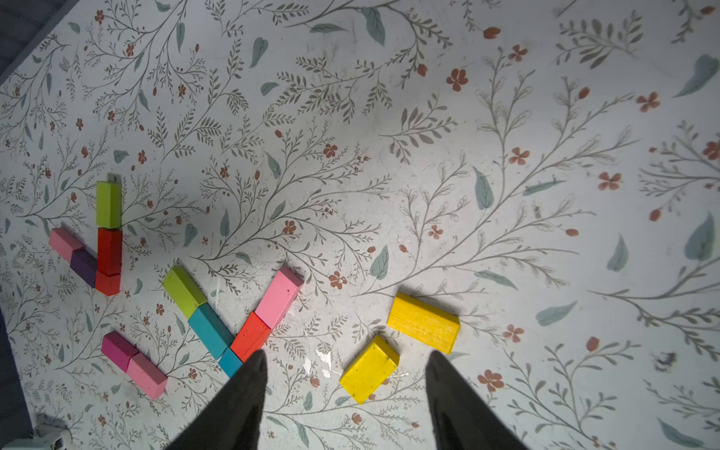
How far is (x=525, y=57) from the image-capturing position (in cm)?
20.1

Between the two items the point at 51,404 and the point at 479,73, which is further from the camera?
the point at 51,404

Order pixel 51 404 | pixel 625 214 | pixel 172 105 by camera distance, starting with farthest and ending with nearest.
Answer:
1. pixel 51 404
2. pixel 172 105
3. pixel 625 214

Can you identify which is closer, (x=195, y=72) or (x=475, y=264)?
(x=475, y=264)

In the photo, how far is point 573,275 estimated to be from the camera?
0.202 metres

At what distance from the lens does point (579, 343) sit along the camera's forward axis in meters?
0.204

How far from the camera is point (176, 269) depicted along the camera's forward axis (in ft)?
1.074

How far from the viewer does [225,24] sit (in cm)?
28.9

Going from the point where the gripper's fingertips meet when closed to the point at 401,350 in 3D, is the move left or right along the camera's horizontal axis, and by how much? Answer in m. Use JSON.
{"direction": "right", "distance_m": 0.053}

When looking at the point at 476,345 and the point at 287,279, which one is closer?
the point at 476,345

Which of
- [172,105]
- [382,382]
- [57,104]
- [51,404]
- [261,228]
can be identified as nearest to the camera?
[382,382]

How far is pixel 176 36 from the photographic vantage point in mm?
313

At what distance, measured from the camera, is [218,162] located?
1.007ft

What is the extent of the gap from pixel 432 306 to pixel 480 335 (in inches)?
1.85

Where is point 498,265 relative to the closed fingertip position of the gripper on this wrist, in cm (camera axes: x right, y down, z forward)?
(12.9, -1.4, 12.4)

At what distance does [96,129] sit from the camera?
0.374 meters

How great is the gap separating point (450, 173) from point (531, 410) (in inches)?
8.08

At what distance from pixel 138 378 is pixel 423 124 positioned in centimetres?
49.2

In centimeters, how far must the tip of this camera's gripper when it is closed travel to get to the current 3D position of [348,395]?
22.1

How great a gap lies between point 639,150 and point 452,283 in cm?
16.2

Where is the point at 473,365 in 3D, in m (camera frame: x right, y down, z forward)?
(0.115, 0.124, 0.232)

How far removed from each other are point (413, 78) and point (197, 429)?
0.840 feet

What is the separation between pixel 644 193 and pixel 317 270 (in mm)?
276

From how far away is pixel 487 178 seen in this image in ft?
0.710

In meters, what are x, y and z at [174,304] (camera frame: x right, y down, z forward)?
(-0.241, 0.109, 0.349)

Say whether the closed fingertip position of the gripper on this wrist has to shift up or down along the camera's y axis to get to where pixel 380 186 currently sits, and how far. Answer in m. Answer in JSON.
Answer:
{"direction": "up", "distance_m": 0.081}

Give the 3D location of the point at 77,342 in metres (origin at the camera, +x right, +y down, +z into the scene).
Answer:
(-0.463, 0.195, 0.430)
